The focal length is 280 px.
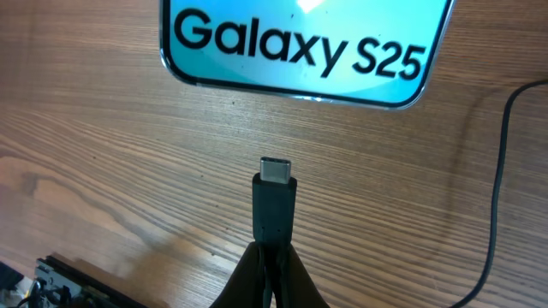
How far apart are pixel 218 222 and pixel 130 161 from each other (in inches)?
6.58

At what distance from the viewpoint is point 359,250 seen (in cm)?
28.6

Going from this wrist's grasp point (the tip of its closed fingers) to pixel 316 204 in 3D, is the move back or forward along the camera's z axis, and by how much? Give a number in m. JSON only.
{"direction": "forward", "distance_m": 0.208}

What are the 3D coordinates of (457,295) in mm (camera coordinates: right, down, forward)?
(172, 131, 254)

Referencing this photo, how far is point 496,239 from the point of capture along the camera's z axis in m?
0.244

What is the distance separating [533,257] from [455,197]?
7.5 centimetres

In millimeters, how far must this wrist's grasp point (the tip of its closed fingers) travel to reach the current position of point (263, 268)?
18

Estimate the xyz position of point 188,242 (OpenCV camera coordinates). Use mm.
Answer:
(-108, 116, 361)

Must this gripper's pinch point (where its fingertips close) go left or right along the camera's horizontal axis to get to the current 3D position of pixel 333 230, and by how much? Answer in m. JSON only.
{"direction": "right", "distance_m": 0.066}

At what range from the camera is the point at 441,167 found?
261 millimetres

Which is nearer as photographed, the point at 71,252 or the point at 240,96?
the point at 240,96

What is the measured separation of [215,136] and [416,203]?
237 mm

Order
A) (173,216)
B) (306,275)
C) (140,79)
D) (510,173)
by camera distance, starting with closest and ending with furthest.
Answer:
1. (306,275)
2. (510,173)
3. (173,216)
4. (140,79)

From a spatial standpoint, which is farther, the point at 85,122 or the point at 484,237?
the point at 85,122

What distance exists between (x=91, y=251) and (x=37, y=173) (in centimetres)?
18.3

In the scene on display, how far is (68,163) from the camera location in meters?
0.449

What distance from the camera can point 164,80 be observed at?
38.2 cm

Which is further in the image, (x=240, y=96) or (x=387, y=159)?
(x=240, y=96)

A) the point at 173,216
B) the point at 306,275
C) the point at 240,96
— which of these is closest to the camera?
the point at 306,275

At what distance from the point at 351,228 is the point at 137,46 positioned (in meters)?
0.381

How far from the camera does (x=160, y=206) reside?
379 mm

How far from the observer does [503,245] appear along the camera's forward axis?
9.54 inches

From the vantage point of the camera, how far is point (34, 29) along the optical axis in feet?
1.614

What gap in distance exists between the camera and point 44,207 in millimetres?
470

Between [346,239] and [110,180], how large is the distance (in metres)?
0.346

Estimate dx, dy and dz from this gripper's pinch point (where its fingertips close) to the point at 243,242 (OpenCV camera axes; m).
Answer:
(-0.033, 0.072, 0.238)

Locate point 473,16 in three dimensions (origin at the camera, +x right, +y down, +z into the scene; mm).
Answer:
(187, -127, 255)
